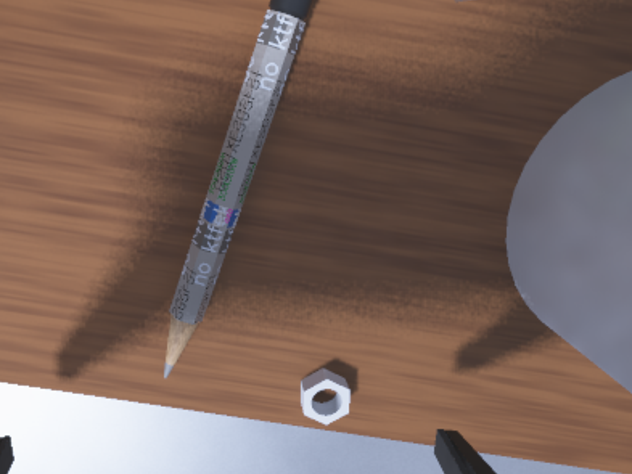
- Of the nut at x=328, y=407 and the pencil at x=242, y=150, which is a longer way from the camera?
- the nut
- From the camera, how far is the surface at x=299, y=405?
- about 7.0 inches
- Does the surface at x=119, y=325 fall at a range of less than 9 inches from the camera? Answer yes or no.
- yes
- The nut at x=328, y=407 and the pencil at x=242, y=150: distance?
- about 3.1 inches
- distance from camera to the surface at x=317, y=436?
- about 7.2 inches
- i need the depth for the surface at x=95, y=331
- about 6.4 inches
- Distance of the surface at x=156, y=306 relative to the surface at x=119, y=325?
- about 0.5 inches
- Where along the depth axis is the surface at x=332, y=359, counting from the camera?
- about 6.9 inches
